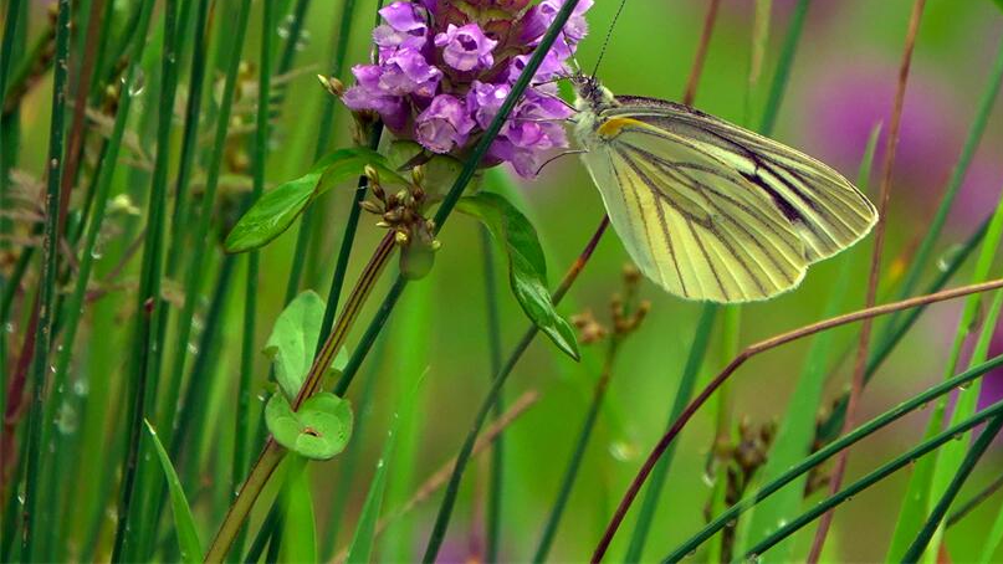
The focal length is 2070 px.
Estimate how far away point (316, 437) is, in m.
0.117
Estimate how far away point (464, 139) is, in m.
0.125
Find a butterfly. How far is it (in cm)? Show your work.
Location: (712, 196)
Edge pixels: (573, 129), (834, 254)
Size in pixels = √((834 - 573)² + (254 - 129)²) = 289 px
True size ≈ 2.5 cm
Distance from the camera = focal length · true size / size in pixels = 2070 · 2.5 / 289 = 17.9 cm
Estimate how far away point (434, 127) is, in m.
0.122
